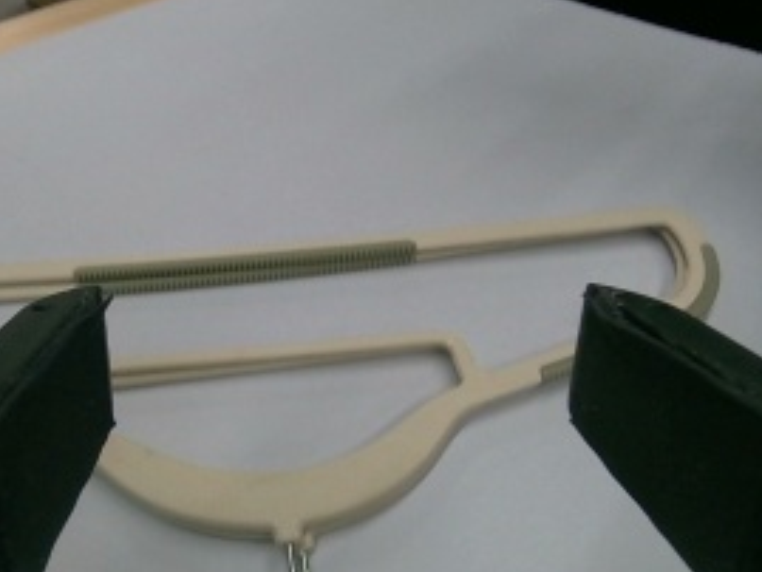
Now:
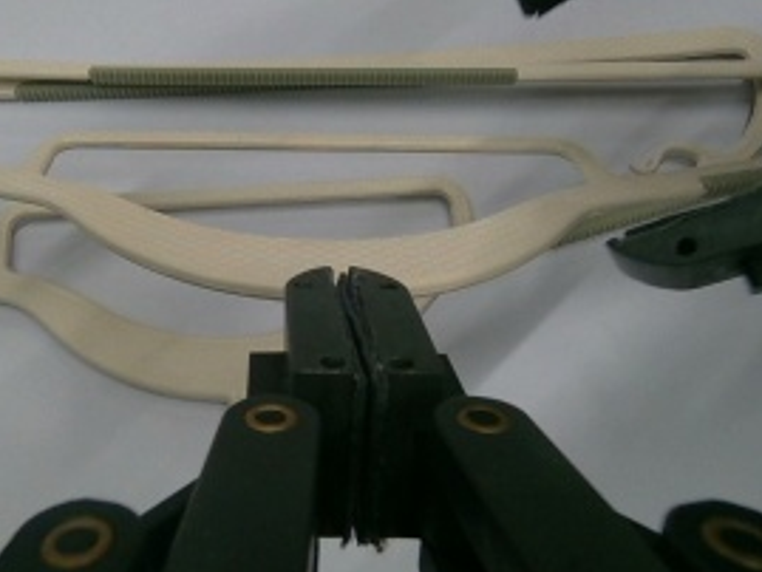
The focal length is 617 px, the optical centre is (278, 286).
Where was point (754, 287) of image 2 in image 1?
moved
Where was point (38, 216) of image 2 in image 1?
hidden
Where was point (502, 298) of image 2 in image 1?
[512, 429]
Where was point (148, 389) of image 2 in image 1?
[209, 532]
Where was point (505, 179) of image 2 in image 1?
[493, 332]
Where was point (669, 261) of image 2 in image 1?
moved
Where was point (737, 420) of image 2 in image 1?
hidden
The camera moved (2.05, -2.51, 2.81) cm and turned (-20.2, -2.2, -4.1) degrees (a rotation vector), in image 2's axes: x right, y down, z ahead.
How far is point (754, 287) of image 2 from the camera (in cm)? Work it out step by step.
Match in image 1: it moved, so can't triangulate
Depth: about 10.7 cm
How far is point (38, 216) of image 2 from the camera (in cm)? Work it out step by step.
Match in image 1: hidden, so can't triangulate
Depth: about 19.9 cm
